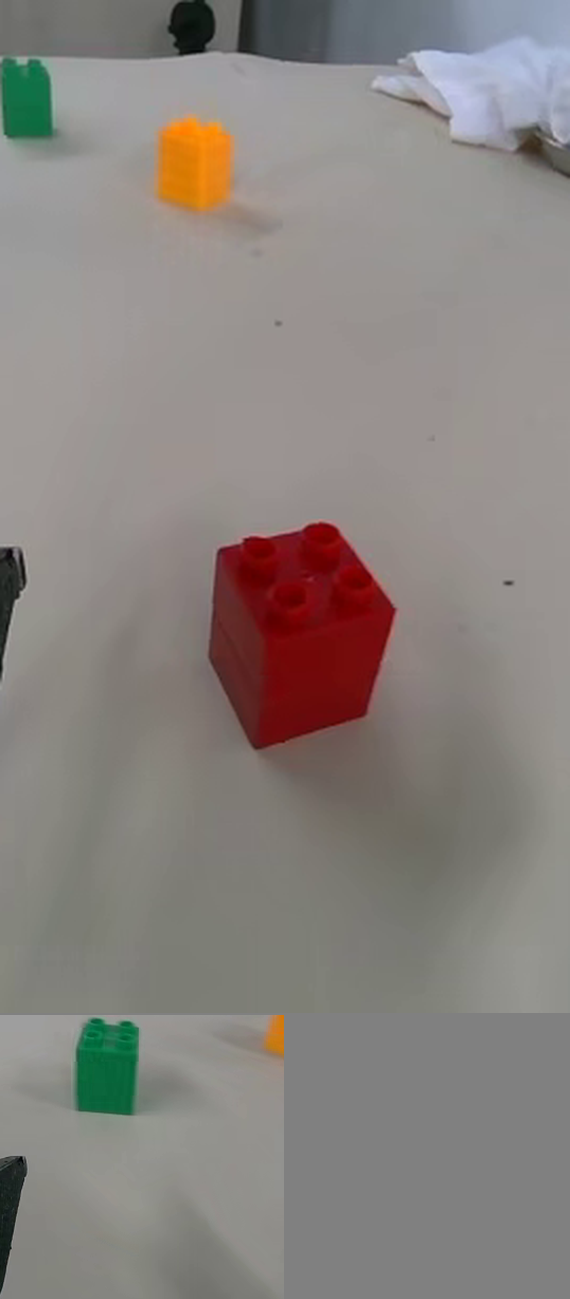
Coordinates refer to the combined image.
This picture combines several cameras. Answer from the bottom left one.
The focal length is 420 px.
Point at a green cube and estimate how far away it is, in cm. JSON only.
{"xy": [108, 1066], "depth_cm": 20.4}
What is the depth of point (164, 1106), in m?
0.219
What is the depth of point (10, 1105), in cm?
21.3
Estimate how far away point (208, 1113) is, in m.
0.217
